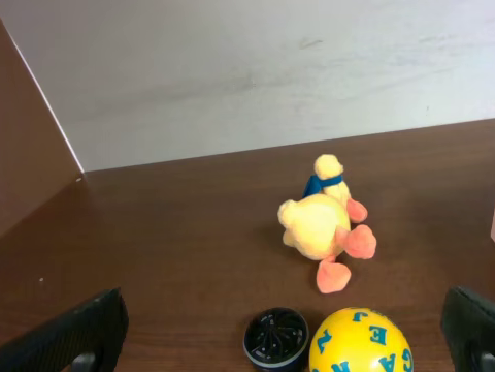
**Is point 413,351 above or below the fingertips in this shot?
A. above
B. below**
B. below

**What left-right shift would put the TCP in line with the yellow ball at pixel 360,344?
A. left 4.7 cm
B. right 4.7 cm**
B. right 4.7 cm

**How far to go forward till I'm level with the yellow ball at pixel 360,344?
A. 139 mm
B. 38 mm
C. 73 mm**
C. 73 mm

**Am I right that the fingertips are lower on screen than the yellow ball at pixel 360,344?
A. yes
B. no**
B. no

